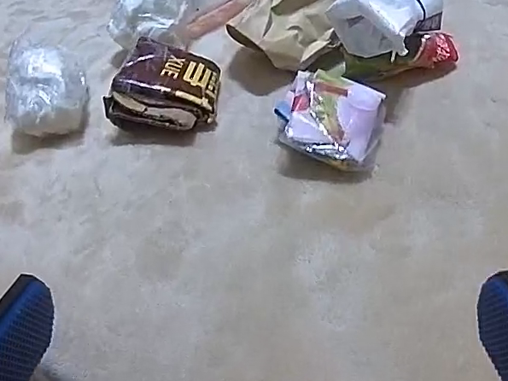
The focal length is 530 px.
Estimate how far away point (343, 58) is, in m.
0.319
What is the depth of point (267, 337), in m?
0.196
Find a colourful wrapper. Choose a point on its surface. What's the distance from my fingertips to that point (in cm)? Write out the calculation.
Where the fingertips would meet: at (264, 281), depth: about 12.9 cm
Colourful wrapper: at (334, 120), depth: about 24.7 cm
Forward = object depth - fingertip depth = 24.7 - 12.9 = 11.8 cm
Right of the fingertips: about 3.4 cm
Down from the fingertips: about -4.4 cm
Straight-line distance = sqrt(forward^2 + right^2 + down^2) = sqrt(11.8^2 + 3.4^2 + (-4.4)^2) = 13.0 cm
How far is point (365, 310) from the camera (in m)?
0.198
